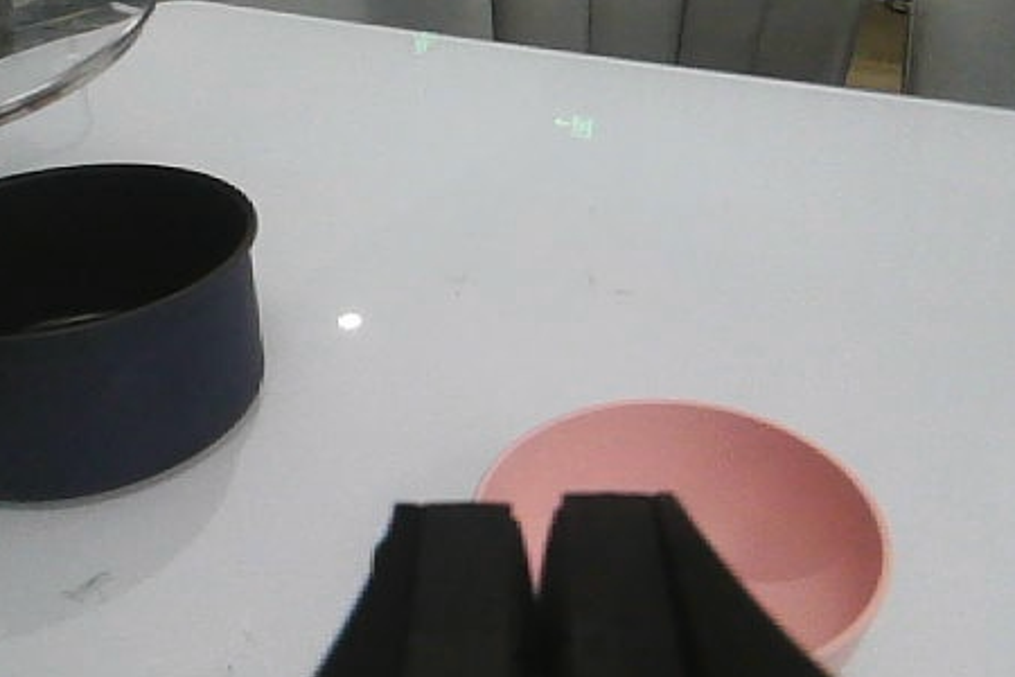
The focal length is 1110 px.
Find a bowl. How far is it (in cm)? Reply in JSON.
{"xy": [783, 513], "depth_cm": 40.2}
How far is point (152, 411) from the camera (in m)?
0.455
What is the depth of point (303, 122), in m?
0.859
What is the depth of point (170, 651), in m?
0.395
